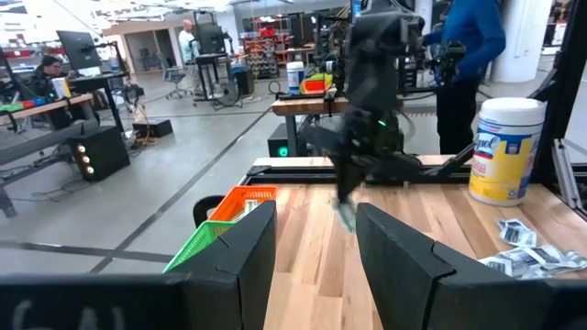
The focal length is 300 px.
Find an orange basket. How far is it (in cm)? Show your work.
Position in the image: (243, 192)
Endpoints: (211, 214), (268, 186)
Size in the image = sqrt((268 - 211)^2 + (214 - 186)^2) = 64 px
Actual size: about 14.8 cm
Distance from the camera = focal length * actual size / size in the image = 300 * 14.8 / 64 = 69.4 cm
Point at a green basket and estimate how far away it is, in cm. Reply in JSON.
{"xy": [211, 229], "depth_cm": 58.4}
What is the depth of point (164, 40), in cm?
550.5
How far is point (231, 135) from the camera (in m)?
4.107
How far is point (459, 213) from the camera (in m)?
0.623
